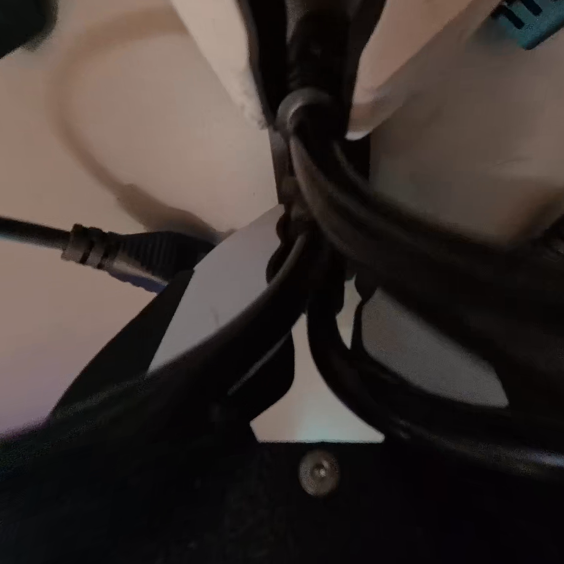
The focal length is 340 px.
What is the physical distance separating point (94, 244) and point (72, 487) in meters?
0.119

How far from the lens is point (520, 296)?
60mm

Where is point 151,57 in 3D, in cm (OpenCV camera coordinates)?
(-5.3, -9.3, 13.5)

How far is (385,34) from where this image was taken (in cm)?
4.8

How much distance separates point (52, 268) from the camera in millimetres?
213

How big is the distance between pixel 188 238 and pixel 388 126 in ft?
0.370

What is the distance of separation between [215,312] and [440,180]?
126 millimetres

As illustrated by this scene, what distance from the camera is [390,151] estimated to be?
0.145 metres

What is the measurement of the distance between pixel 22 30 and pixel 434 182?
177 millimetres

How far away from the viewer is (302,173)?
0.064m

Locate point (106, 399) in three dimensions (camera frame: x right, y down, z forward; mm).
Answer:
(-31, 20, 70)

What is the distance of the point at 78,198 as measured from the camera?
182 mm

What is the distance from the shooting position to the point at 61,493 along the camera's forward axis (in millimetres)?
59

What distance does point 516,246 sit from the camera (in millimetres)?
166

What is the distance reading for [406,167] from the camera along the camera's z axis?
148mm

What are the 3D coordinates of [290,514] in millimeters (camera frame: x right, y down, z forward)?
(2, 30, 50)
